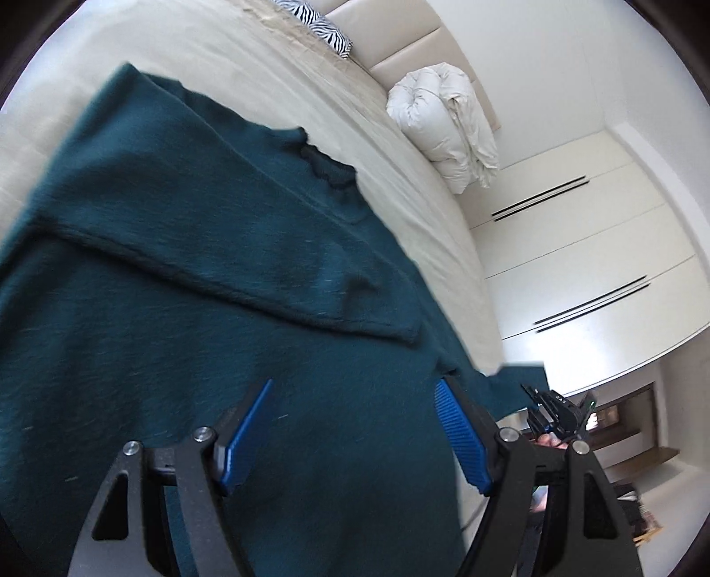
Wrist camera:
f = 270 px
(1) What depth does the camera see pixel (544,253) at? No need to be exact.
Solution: Close to 66 inches.
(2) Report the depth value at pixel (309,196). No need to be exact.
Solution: Around 10 inches.
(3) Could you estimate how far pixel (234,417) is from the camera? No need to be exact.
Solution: About 3 inches from the camera.
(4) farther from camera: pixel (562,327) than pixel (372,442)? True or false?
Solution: true
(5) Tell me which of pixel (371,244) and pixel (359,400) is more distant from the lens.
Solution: Pixel (371,244) is further.
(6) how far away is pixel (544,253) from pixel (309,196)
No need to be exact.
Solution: About 82 inches, straight-line.
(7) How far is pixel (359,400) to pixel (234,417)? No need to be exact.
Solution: It's about 5 inches.
